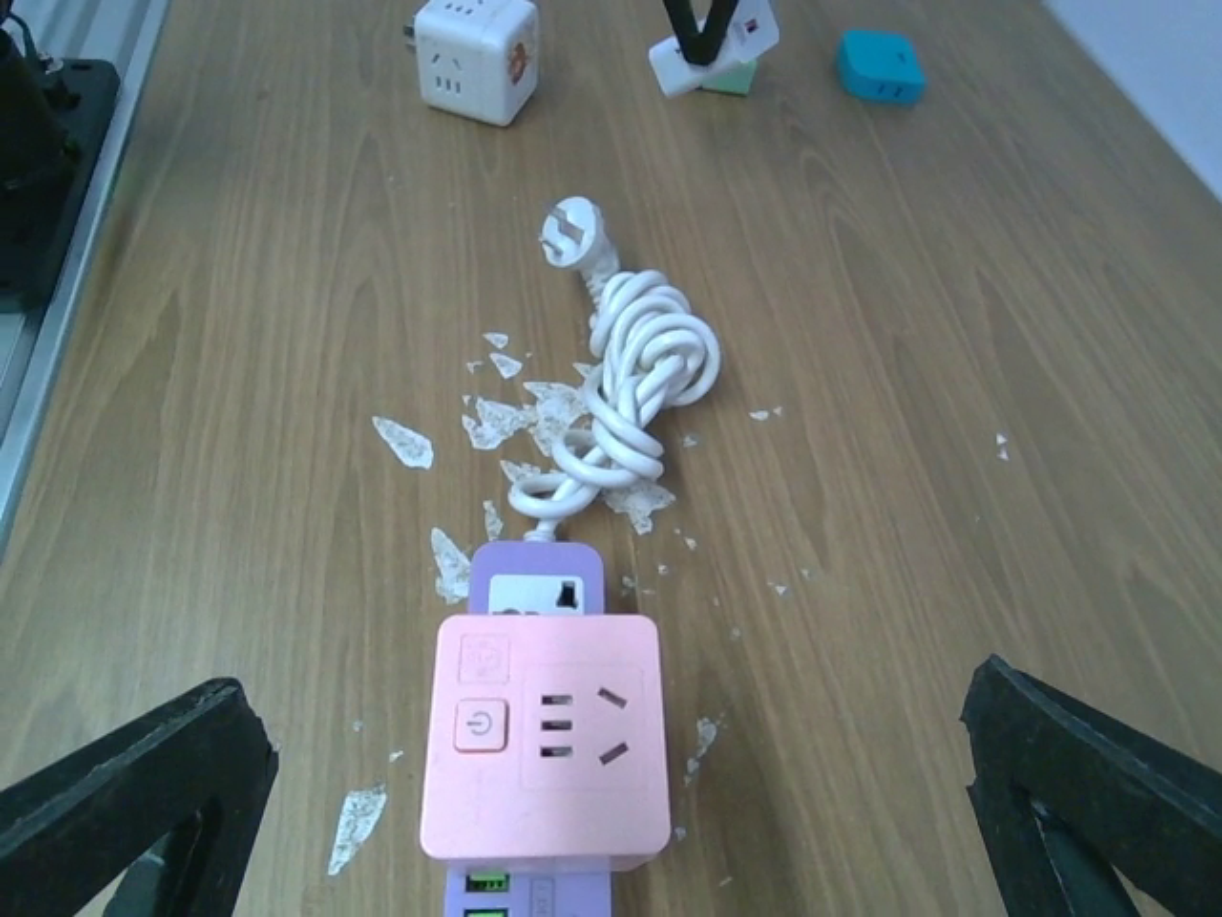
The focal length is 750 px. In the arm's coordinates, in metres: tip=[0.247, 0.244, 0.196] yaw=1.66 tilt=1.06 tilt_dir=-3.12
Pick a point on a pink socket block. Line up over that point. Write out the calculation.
Pink socket block: at (548, 702)
Spot straight below the gripper: (564, 830)
Gap right in the picture ~ -0.005 m
Gap up in the picture ~ 0.030 m
Picture right, in the arm's axes = (cos(yaw), sin(yaw)) = (cos(1.66), sin(1.66)) = (-0.089, 0.996)
Picture up, in the arm's axes = (-sin(yaw), cos(yaw)) = (-0.996, -0.089)
Move = gap right * picture right + gap up * picture up = -0.005 * (-0.089, 0.996) + 0.030 * (-0.996, -0.089) = (-0.029, -0.008) m
Goal = tip + move = (0.247, 0.244) + (-0.029, -0.008) = (0.218, 0.236) m
Distance to move = sqrt((-0.029)**2 + (-0.008)**2) = 0.030 m
Lined up to begin with (within 0.02 m)? 0.030 >= 0.02, so no
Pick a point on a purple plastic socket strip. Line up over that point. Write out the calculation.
Purple plastic socket strip: at (541, 554)
Spot straight below the gripper: (564, 830)
Gap right in the picture ~ -0.008 m
Gap up in the picture ~ 0.101 m
Picture right, in the arm's axes = (cos(yaw), sin(yaw)) = (cos(1.66), sin(1.66)) = (-0.089, 0.996)
Picture up, in the arm's axes = (-sin(yaw), cos(yaw)) = (-0.996, -0.089)
Move = gap right * picture right + gap up * picture up = -0.008 * (-0.089, 0.996) + 0.101 * (-0.996, -0.089) = (-0.100, -0.017) m
Goal = tip + move = (0.247, 0.244) + (-0.100, -0.017) = (0.147, 0.227) m
Distance to move = sqrt((-0.100)**2 + (-0.017)**2) = 0.101 m
Lined up to begin with (within 0.02 m)? 0.101 >= 0.02, so no
